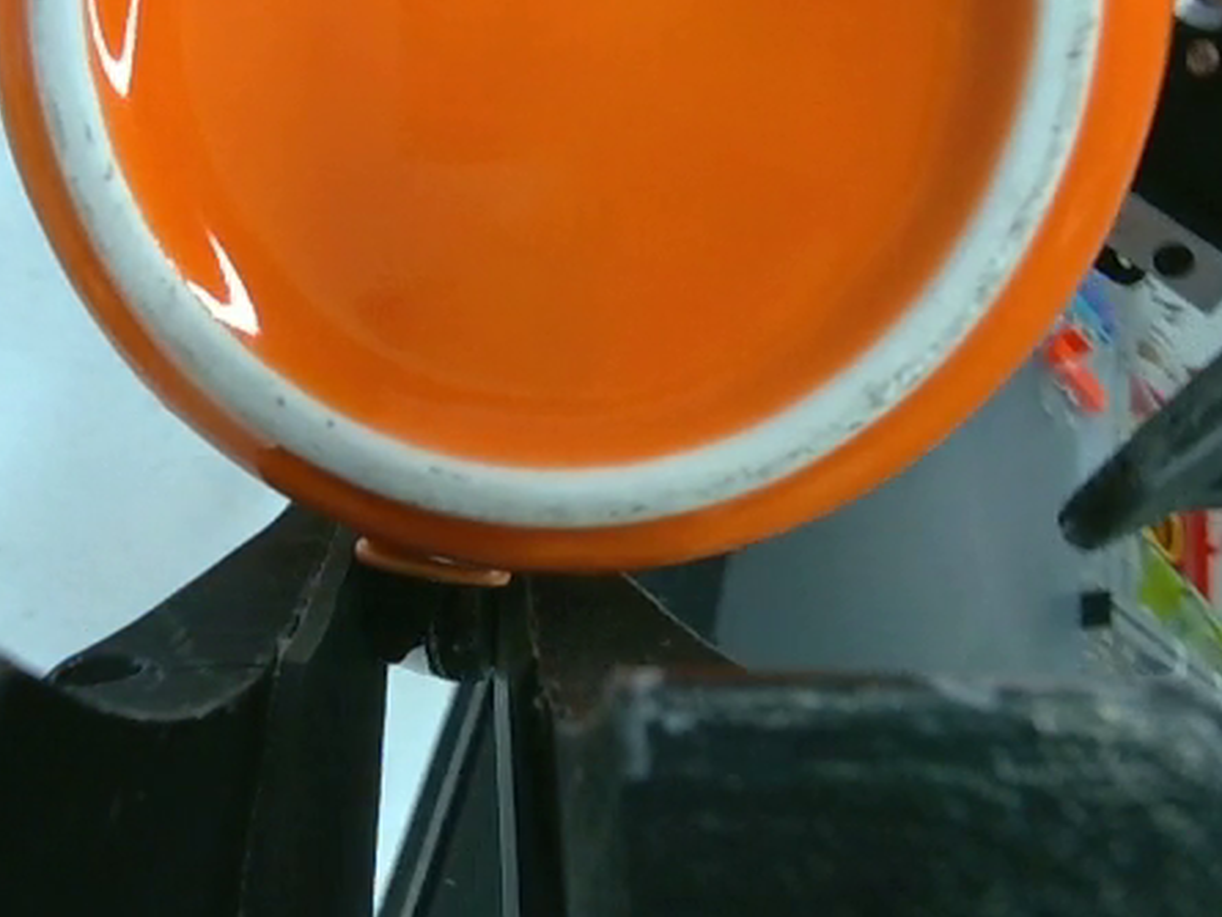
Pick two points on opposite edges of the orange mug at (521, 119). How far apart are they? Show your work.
True size ~ 8.8 cm
Endpoints: (6, 119), (1149, 119)
Apparent size = 1149 - 6 = 1143 px
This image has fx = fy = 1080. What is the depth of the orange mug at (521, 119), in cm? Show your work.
Distance from the camera = focal length * true size / apparent size = 1080 * 8.8 / 1143 = 8.3 cm
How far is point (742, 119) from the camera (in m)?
0.088
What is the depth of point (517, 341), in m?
0.091
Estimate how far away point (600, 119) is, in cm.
8.9
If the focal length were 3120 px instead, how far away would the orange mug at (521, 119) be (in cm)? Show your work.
Distance from the camera = focal length * true size / apparent size = 3120 * 8.8 / 1143 = 24.0 cm
